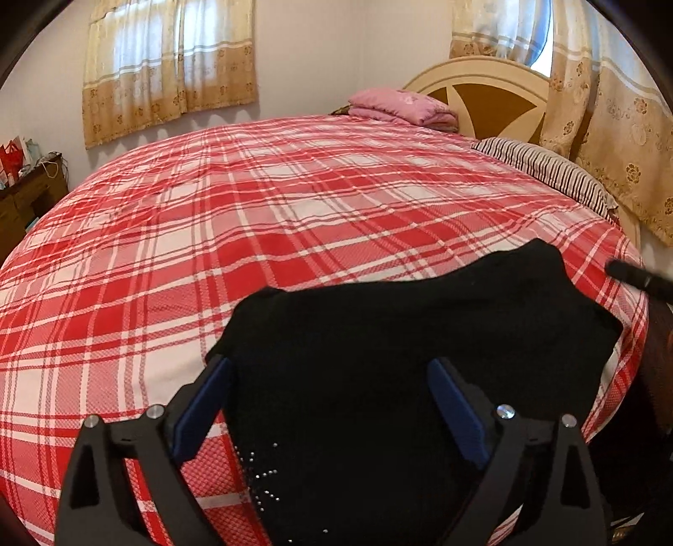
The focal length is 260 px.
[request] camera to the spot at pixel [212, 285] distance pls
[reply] roughly 17.8 centimetres
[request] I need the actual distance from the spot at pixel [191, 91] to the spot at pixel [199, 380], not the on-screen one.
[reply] roughly 211.5 centimetres
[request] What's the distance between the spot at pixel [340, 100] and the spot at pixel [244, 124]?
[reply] roughly 128.3 centimetres
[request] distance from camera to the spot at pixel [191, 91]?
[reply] roughly 127.3 centimetres
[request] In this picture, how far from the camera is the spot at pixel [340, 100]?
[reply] roughly 181.0 centimetres
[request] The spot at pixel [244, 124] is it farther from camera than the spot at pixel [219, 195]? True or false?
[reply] true
